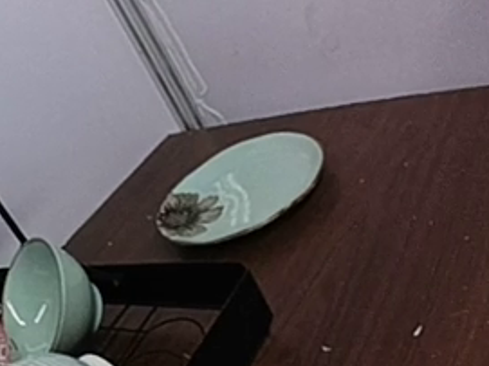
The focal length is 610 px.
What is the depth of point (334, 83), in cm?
79.3
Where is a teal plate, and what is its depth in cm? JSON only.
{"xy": [255, 181], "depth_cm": 66.8}
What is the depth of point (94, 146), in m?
0.855
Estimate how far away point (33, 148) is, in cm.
78.2
